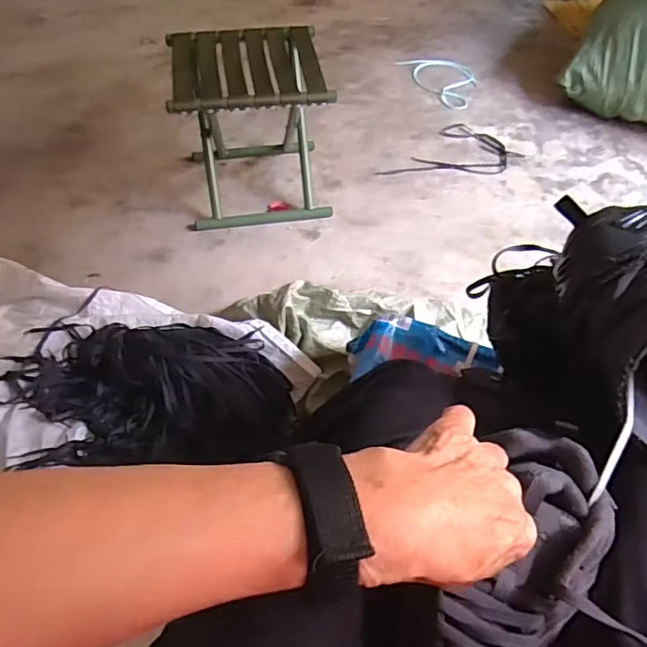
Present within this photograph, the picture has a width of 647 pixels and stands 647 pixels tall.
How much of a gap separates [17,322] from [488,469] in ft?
3.232

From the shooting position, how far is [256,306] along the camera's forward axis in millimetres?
934

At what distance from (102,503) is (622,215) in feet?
1.526

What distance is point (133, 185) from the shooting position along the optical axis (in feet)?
4.124

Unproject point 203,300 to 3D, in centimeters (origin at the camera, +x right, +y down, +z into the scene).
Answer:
(-23.8, -4.6, 104.6)

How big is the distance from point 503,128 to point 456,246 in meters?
0.471

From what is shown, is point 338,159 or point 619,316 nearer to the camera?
point 619,316

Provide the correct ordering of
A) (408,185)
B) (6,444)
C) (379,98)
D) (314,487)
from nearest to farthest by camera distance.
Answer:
(314,487), (6,444), (408,185), (379,98)

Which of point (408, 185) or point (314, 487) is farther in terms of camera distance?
point (408, 185)

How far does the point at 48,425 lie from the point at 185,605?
2.531 feet

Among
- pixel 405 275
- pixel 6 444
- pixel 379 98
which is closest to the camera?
pixel 6 444

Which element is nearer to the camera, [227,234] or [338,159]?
[227,234]

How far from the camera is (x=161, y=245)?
1.141 m

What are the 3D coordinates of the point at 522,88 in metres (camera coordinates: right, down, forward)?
(0.592, -0.702, 1.575)

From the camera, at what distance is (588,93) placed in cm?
142.7

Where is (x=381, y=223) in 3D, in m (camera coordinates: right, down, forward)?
(0.133, -0.228, 1.209)

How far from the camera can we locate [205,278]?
42.72 inches

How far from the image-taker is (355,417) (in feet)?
1.421

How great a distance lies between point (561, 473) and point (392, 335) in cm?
42.2

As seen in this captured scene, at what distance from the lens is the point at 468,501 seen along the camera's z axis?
233 millimetres

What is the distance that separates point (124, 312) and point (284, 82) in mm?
530

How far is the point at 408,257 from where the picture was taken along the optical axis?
3.738ft

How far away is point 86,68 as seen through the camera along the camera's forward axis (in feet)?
5.529
